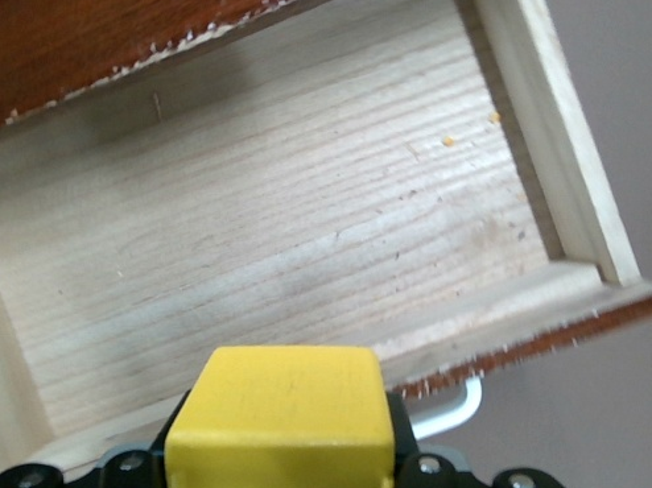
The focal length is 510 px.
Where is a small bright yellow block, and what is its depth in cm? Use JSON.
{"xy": [279, 457], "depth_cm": 10.9}
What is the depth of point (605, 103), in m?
0.384
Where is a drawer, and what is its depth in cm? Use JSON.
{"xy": [370, 172], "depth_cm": 27.6}
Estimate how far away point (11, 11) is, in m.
0.195
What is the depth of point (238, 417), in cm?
11.5
